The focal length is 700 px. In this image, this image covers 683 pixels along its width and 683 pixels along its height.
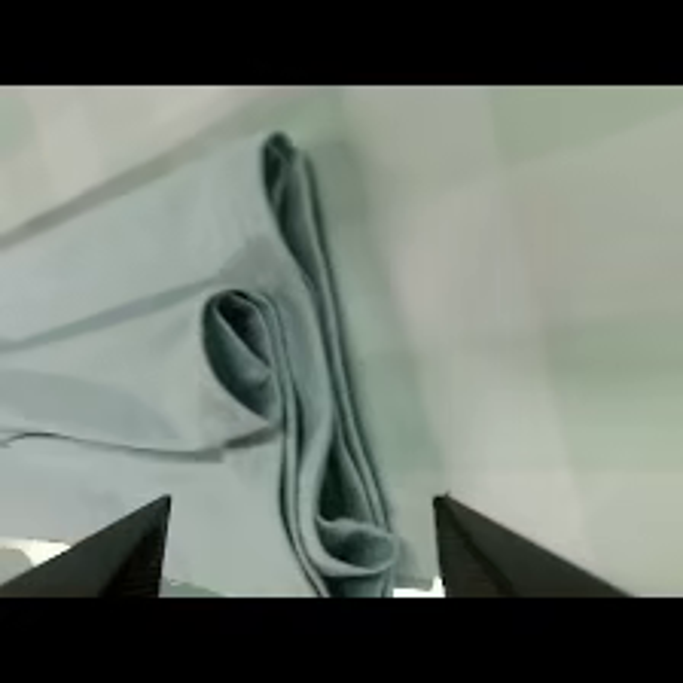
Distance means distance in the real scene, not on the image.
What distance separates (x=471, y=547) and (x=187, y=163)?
177mm

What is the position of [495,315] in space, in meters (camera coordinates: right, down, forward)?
(0.057, -0.018, 0.201)

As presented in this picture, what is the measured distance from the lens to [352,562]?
0.263 meters

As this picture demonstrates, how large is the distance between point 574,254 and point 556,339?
24 mm

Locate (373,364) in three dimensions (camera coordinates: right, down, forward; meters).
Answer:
(0.026, -0.005, 0.237)

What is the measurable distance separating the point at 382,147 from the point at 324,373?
0.077m

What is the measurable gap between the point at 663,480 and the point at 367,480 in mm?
98

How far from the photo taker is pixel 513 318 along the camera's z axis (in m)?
0.197

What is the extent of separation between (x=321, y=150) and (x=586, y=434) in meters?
0.117

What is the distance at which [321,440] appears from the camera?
0.816 ft

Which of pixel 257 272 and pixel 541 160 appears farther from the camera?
pixel 257 272

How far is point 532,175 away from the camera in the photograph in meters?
0.180

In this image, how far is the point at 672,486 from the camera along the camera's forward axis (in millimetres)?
183

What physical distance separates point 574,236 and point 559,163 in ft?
0.061

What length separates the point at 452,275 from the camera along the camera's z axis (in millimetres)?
205

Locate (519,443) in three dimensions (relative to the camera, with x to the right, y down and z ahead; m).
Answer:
(0.067, 0.019, 0.210)

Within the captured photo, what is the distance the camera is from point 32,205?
34.8 cm

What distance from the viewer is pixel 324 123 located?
21.6 cm

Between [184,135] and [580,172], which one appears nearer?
[580,172]

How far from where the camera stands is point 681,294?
0.166 meters
